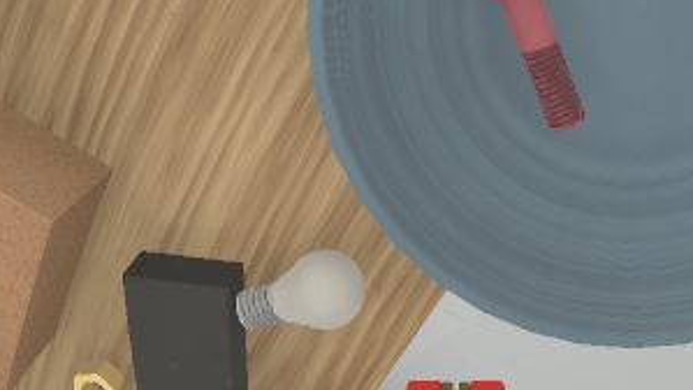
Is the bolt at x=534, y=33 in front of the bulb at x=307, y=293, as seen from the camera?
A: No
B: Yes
B
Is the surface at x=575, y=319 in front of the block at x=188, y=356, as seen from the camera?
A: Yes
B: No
A
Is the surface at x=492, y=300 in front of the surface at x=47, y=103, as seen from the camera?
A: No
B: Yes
B
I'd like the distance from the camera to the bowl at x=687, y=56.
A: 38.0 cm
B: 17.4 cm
B
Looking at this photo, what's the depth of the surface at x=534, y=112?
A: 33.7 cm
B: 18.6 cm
B
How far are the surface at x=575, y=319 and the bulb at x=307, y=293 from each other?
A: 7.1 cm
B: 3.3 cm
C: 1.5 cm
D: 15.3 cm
A
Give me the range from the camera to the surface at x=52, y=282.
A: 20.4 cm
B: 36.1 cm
A
